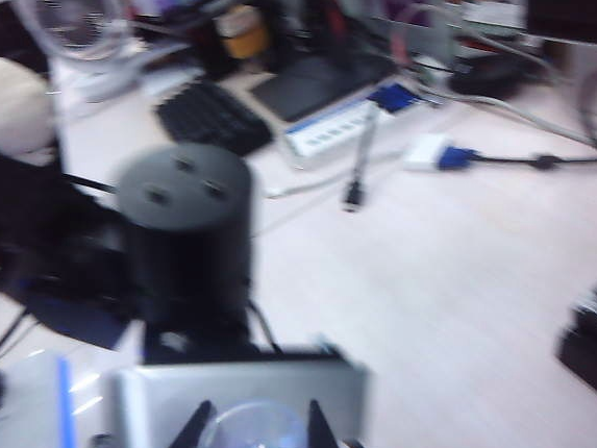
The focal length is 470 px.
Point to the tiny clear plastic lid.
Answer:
(248, 442)

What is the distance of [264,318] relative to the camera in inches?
17.99

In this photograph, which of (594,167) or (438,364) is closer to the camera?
(438,364)

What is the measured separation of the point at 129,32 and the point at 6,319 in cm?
91.9

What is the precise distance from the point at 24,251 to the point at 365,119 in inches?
19.82

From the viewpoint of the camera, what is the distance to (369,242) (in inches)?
19.31

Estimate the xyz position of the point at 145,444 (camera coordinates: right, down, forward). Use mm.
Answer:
(-37, 54, 116)

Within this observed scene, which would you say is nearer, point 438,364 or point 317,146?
point 438,364

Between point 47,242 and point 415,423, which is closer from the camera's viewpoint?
point 47,242

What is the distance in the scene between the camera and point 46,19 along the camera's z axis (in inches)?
47.24

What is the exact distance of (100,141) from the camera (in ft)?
3.371

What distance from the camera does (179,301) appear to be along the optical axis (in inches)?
6.42

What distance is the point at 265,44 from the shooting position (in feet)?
3.245

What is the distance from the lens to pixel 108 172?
876 millimetres

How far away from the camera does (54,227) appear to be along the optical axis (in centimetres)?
23.7

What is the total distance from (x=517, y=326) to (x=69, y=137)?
3.502ft

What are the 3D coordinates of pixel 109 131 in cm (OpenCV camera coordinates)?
(-41.4, -20.2, 105.6)

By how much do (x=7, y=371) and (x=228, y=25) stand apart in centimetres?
72.9
